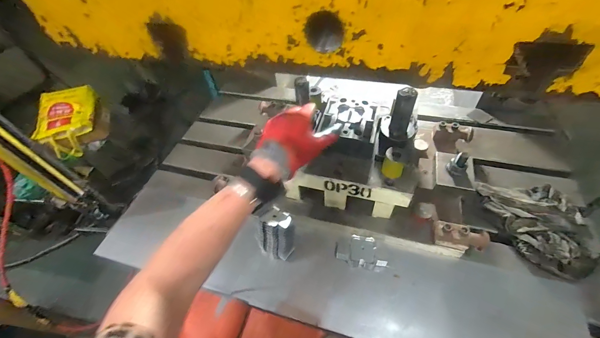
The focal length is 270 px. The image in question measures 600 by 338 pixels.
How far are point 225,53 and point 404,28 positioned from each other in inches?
6.07

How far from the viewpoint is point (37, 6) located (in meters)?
0.267

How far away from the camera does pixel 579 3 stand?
0.151 metres

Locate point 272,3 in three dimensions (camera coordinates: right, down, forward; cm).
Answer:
(-2.1, -12.5, 20.1)

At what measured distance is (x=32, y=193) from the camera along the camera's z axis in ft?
4.319

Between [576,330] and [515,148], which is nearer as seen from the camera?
[576,330]

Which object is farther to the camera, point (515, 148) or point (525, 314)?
point (515, 148)

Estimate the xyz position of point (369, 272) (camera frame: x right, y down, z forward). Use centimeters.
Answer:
(14.4, 21.4, 54.8)

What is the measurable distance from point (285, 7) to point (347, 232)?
499 mm

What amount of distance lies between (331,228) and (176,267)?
14.87 inches

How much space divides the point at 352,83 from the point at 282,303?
0.993 m

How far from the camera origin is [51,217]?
167.3 cm

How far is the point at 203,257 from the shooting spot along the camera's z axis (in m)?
0.333

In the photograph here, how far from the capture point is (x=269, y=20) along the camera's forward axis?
212 millimetres

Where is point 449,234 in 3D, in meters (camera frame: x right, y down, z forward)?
(0.298, 0.130, 0.531)

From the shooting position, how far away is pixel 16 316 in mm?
1043

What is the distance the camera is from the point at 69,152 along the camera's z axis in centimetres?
144.0

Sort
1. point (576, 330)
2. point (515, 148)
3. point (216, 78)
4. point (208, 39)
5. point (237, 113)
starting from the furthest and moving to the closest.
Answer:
point (216, 78) > point (237, 113) > point (515, 148) > point (576, 330) > point (208, 39)

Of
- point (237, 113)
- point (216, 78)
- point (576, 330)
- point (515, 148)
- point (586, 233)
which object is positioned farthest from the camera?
point (216, 78)

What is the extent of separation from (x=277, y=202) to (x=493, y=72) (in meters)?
0.495

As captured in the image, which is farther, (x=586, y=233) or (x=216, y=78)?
(x=216, y=78)

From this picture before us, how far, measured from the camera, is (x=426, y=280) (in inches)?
20.59
